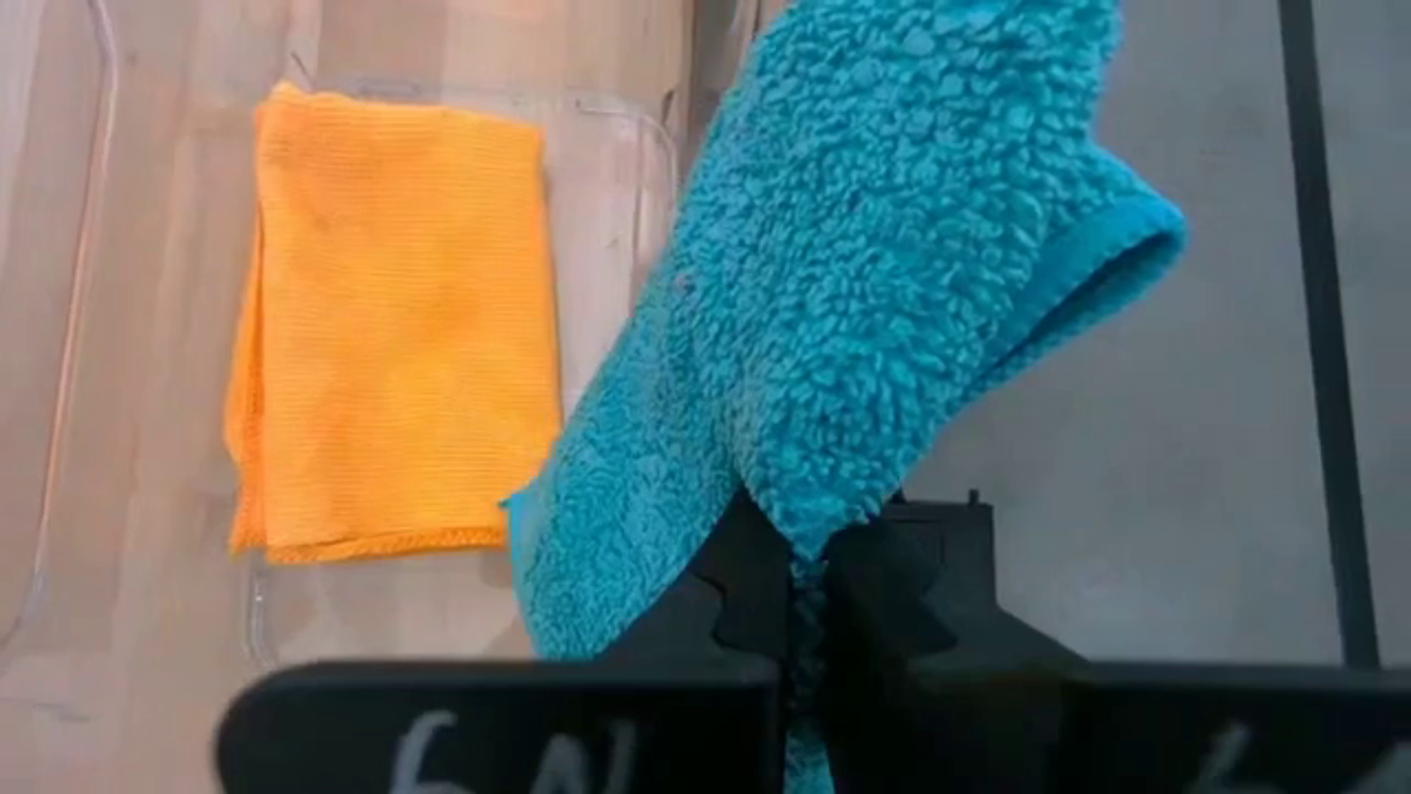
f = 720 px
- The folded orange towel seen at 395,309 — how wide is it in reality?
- 4.1 inches
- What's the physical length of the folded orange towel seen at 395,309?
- 6.0 inches
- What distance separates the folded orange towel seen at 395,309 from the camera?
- 9.4 inches
